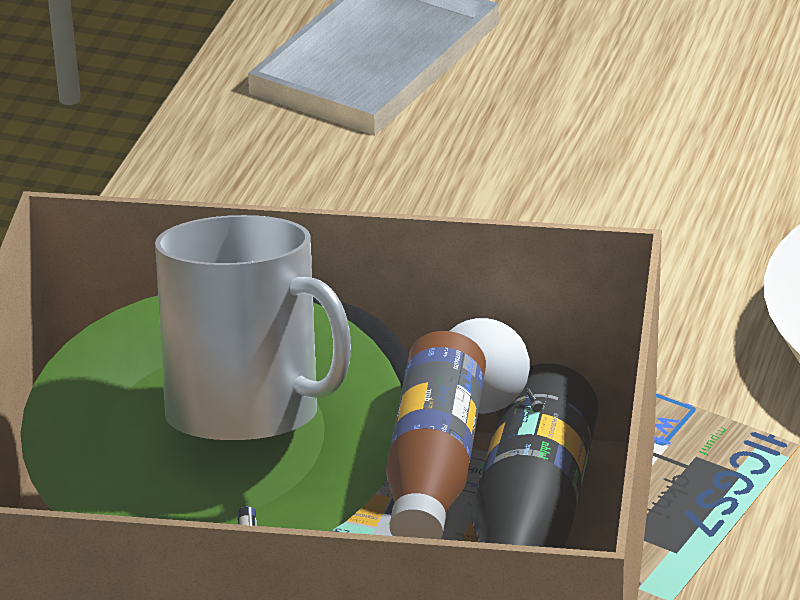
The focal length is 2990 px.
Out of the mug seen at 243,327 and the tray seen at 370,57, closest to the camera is the mug.
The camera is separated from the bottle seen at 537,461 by 1.76 m.
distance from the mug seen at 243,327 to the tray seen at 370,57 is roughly 0.64 m
